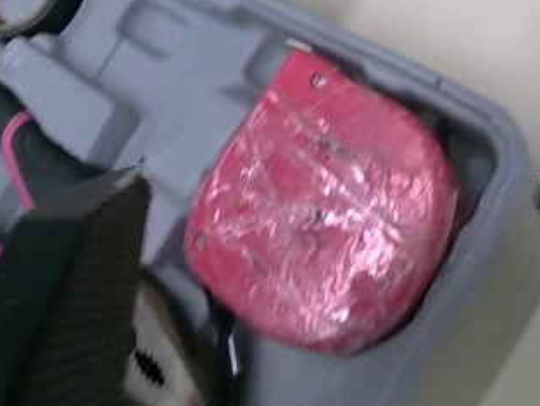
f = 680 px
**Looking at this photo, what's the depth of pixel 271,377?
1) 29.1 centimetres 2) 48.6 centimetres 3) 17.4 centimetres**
3) 17.4 centimetres

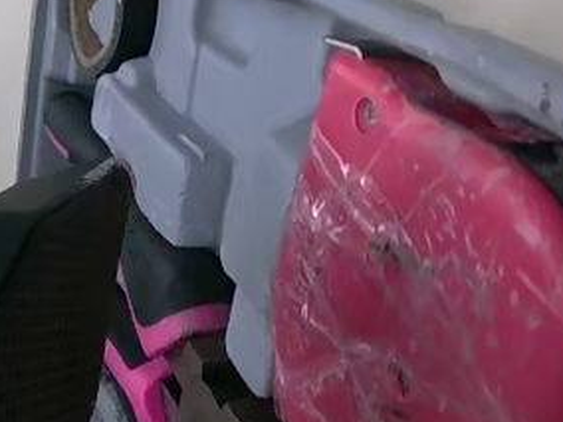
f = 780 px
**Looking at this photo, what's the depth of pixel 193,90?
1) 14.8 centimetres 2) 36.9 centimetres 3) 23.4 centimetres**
1) 14.8 centimetres

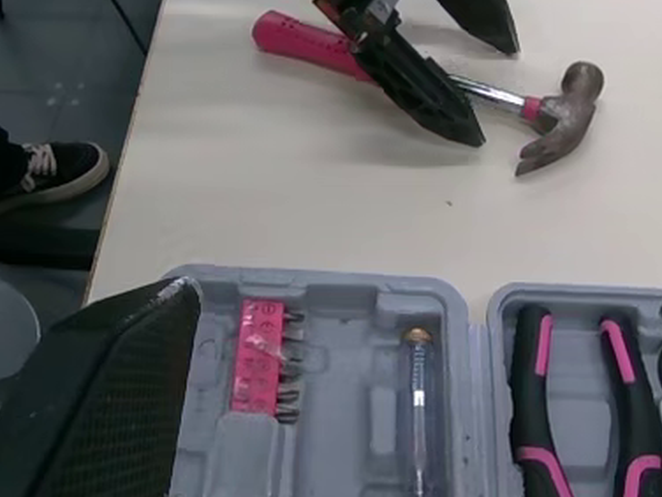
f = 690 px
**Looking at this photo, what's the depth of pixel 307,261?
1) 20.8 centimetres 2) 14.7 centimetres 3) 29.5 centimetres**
3) 29.5 centimetres

